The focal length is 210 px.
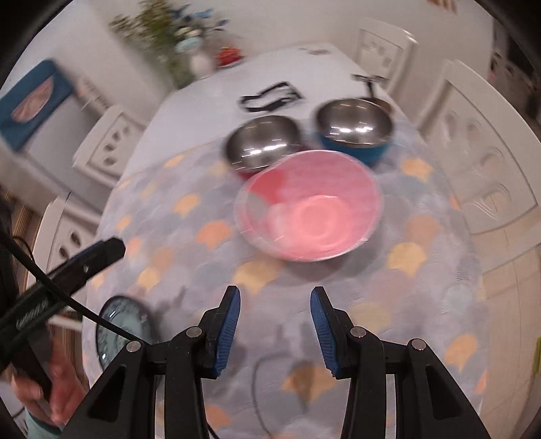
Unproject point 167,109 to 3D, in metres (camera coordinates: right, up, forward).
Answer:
(-0.405, 0.503, 0.619)

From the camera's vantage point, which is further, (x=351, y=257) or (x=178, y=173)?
(x=178, y=173)

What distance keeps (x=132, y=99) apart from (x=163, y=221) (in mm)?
781

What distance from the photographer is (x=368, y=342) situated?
0.219 feet

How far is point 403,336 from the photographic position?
179 mm

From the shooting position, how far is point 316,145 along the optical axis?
0.313m

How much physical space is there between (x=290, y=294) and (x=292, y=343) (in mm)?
58

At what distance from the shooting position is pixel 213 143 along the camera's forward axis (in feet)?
1.279

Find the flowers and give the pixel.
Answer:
[182, 36]

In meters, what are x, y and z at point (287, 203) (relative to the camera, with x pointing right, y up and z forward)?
(0.020, 0.047, 0.268)

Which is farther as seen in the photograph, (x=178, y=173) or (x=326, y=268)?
(x=178, y=173)

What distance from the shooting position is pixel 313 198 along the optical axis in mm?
272

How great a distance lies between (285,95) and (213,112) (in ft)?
0.669

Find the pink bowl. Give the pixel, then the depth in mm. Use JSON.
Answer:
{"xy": [309, 215], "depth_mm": 268}

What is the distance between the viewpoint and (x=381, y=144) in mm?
217

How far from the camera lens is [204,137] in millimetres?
431

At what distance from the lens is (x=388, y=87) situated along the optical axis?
1.335 feet
